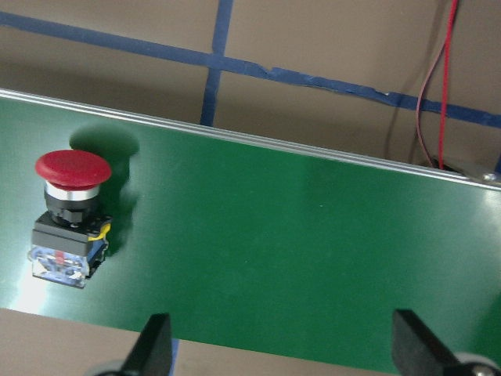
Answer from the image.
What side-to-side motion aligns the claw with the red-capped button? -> left 112 millimetres
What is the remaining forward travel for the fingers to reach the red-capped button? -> about 49 millimetres
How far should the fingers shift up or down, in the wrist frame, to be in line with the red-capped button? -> up 62 millimetres
